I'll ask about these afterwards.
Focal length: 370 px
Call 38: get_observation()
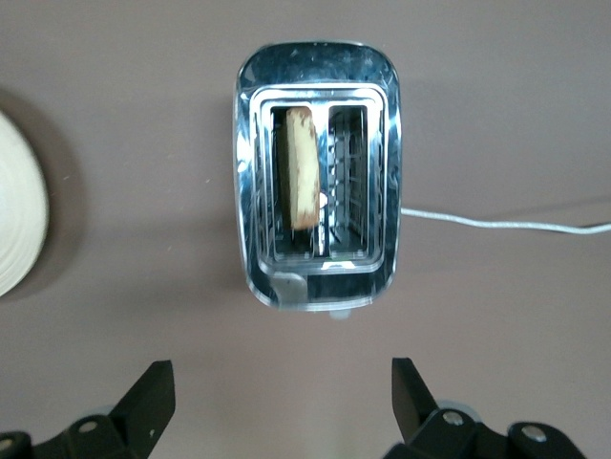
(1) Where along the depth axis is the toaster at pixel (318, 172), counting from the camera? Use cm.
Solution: ~29.7 centimeters.
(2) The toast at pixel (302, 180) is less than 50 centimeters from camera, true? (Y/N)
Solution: Y.
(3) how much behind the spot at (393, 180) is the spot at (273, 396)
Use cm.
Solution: ~22.4 centimeters.
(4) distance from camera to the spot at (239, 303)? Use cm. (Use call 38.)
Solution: ~53.9 centimeters.
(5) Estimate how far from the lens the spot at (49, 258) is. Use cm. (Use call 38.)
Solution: ~51.2 centimeters.
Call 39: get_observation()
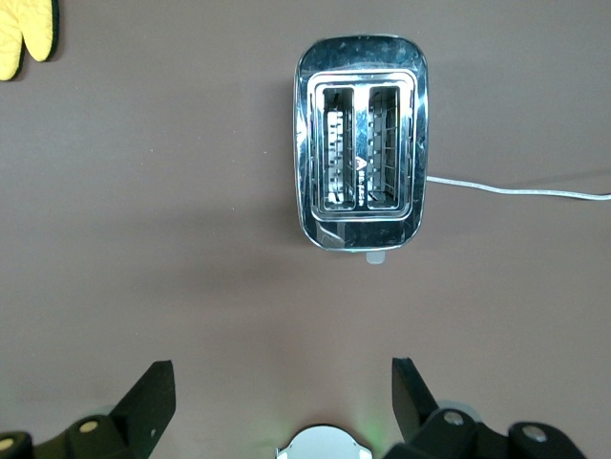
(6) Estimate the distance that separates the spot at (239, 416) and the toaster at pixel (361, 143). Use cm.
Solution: ~57.8 centimeters.
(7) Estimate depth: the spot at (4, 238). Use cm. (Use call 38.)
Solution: ~47.6 centimeters.
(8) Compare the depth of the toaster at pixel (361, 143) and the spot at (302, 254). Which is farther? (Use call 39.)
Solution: The spot at (302, 254).
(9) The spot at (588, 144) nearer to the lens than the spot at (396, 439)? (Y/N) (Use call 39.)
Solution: Y.
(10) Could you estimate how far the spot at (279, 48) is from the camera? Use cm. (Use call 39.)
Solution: ~57.1 centimeters.
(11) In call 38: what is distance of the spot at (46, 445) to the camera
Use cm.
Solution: ~10.5 centimeters.
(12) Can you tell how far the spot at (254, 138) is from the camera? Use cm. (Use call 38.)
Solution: ~33.1 centimeters.
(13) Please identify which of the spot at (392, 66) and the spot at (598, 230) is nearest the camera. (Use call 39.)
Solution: The spot at (392, 66).
